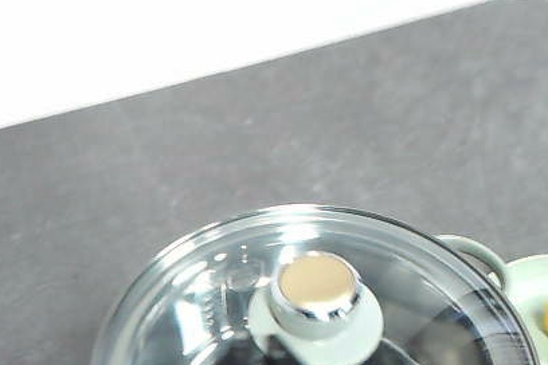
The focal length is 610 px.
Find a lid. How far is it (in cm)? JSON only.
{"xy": [438, 325], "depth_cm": 37.6}
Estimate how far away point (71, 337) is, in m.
0.521
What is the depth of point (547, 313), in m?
0.505
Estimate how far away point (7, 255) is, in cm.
59.8
